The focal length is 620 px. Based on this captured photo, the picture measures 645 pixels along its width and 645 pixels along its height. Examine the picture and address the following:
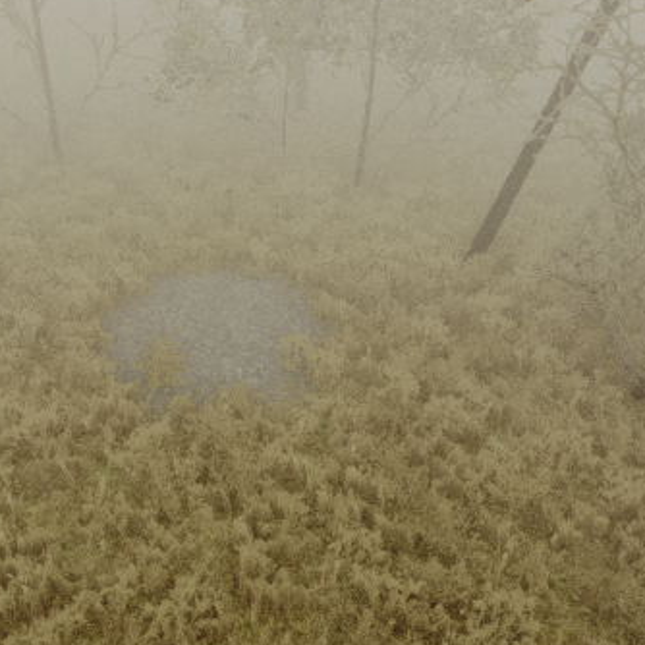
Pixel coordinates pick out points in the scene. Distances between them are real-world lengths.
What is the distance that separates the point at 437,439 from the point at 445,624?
2202 millimetres

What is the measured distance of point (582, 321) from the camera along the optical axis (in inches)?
365

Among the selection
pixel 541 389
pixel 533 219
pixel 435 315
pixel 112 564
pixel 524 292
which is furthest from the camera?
pixel 533 219

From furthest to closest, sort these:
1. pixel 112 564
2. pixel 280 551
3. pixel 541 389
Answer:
pixel 541 389, pixel 280 551, pixel 112 564

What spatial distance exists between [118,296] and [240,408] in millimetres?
3506

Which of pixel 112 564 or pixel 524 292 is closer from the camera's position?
pixel 112 564

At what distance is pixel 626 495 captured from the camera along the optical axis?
7110mm

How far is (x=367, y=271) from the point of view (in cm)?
1083

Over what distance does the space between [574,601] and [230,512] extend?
3.47 m

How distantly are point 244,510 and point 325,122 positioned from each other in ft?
41.1

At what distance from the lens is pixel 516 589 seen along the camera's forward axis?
655 centimetres

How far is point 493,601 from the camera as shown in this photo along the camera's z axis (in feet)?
19.8

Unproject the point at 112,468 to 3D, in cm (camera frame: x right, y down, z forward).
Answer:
(-245, 165, 725)

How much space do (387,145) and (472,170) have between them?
8.96ft

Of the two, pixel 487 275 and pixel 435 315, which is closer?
pixel 435 315

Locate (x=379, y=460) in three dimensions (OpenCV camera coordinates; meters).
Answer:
(0.61, 1.52, 7.50)

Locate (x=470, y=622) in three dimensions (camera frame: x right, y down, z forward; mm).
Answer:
(1229, 2522, 5930)

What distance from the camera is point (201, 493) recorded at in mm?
6932

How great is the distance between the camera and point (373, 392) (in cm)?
853

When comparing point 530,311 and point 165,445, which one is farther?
point 530,311

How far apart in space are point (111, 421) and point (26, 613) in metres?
2.20

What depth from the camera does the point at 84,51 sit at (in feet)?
72.5

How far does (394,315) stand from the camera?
9.29 m
